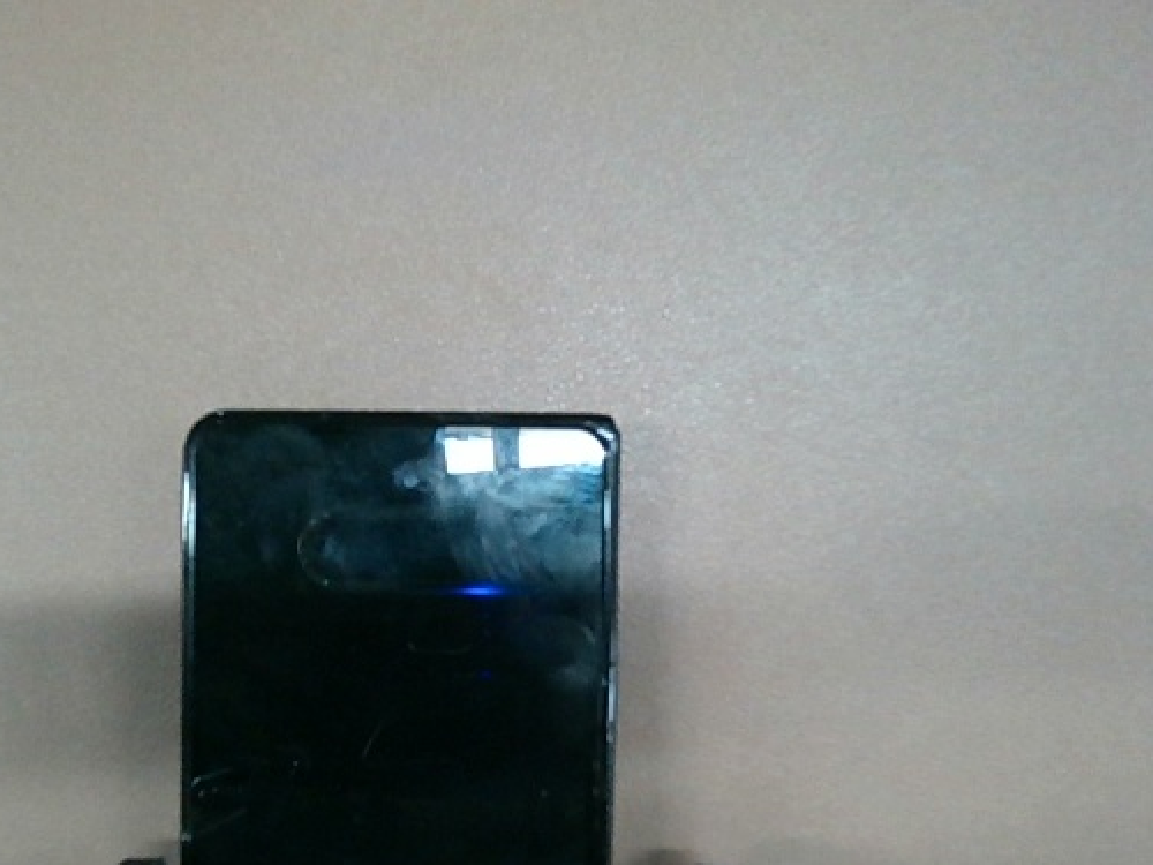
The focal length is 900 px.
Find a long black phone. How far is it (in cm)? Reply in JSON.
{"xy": [402, 575], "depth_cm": 13.7}
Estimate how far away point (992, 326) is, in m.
0.154
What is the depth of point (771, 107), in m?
0.152
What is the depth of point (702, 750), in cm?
15.7
